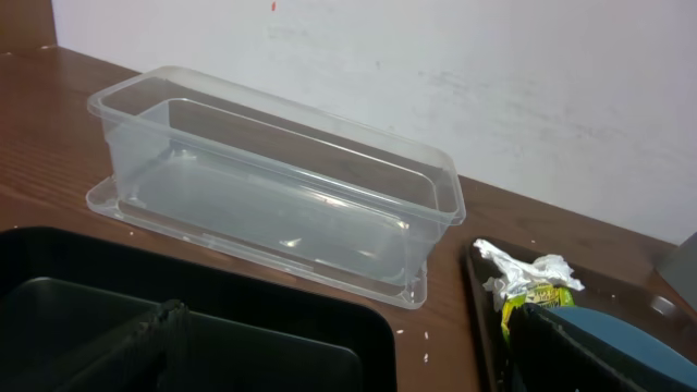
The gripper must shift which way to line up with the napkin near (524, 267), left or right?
right

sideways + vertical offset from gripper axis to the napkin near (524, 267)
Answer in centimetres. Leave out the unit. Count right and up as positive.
17.7, -15.0

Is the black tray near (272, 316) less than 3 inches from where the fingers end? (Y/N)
N

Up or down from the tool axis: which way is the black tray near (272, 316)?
down

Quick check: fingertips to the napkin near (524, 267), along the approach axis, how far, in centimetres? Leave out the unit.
22.1

